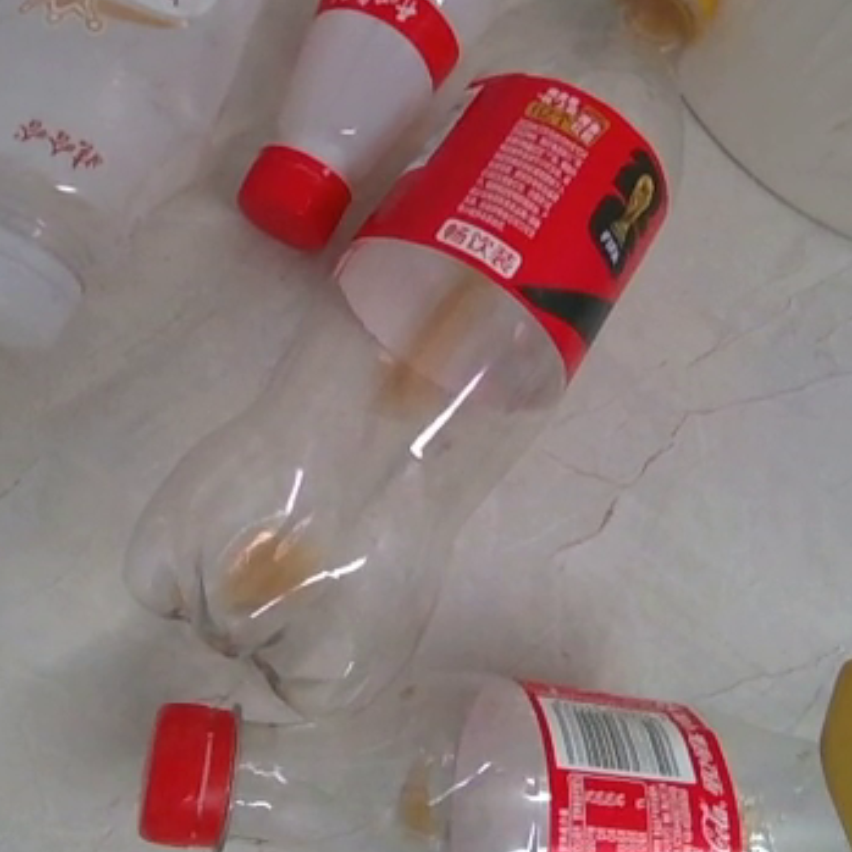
Input: For the white-cap bottle at (111, 45) and the red cap at (294, 198), which is farther from the camera? Reply in plain English.
Output: The red cap, by depth.
Input: the red cap at (294, 198) how wide
In mm, please. Reply in plain English.
Output: About 29 millimetres.
Input: How far is the red cap at (294, 198) from the white-cap bottle at (111, 45)? In mm, please. Reply in plain English.
Output: About 65 millimetres, straight-line.
